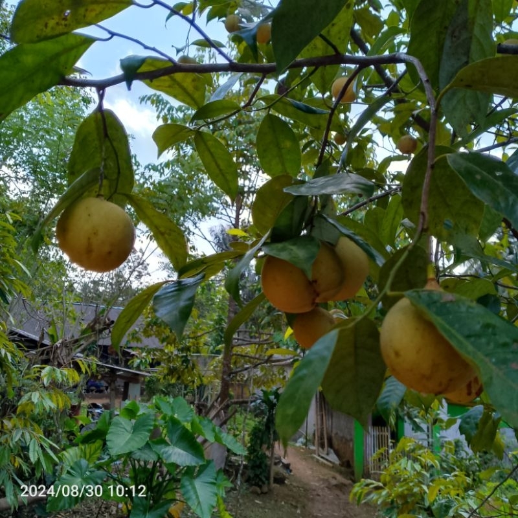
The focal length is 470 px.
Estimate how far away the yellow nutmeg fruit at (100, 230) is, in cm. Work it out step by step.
Edges: (56, 234), (135, 234)
Real span ≈ 8.1 cm
Span in the image = 135 − 56 = 79 px
Depth = focal length × real span ÷ span in the image = 470 × 8.1 ÷ 79 = 48.2 cm
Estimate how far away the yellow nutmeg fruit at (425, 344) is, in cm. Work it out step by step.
Edges: (390, 307), (475, 392)
Real span ≈ 7.4 cm
Span in the image = √((475 − 390)² + (392 − 307)²) = 120 px
Depth = focal length × real span ÷ span in the image = 470 × 7.4 ÷ 120 = 29.0 cm
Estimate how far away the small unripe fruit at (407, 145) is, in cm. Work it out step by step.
Edges: (396, 144), (417, 144)
Real span ≈ 5.4 cm
Span in the image = 417 − 396 = 21 px
Depth = focal length × real span ÷ span in the image = 470 × 5.4 ÷ 21 = 120.9 cm
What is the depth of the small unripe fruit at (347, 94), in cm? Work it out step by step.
Edges: (343, 76), (343, 103)
Real span ≈ 5.6 cm
Span in the image = 103 − 76 = 27 px
Depth = focal length × real span ÷ span in the image = 470 × 5.6 ÷ 27 = 97.5 cm
